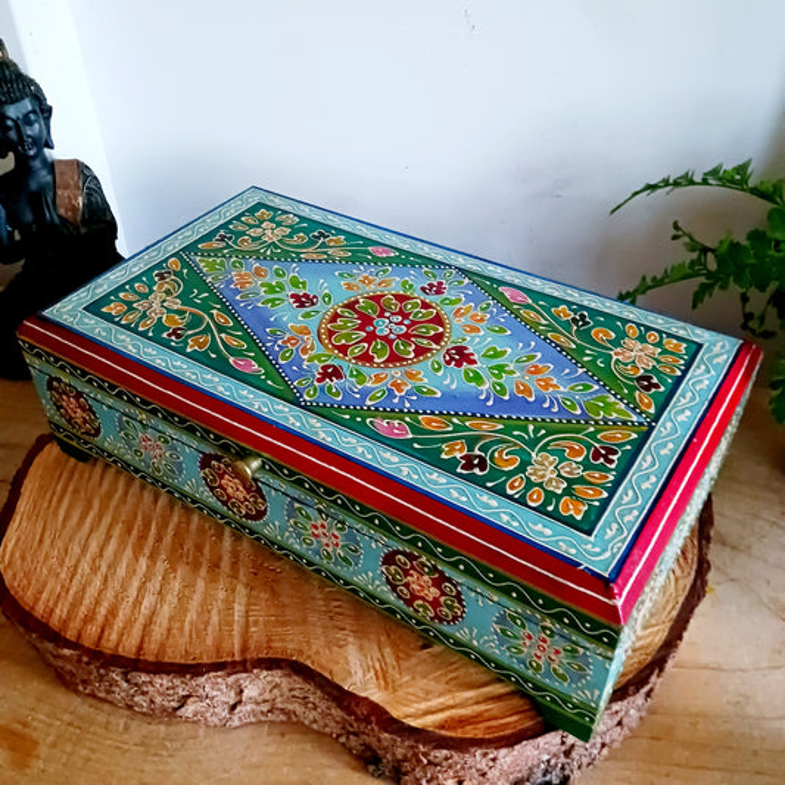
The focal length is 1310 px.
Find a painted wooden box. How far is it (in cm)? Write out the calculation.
Location: (408, 424)
Edges: (55, 307), (691, 525)
Size in pixels = sqrt((691 - 55)^2 + (525 - 307)^2) = 672 px
Actual size ≈ 25.5 cm
Distance = focal length * actual size / size in pixels = 1310 * 25.5 / 672 = 49.7 cm
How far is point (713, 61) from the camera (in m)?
0.559
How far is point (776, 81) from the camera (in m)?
0.558
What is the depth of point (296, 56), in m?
0.623
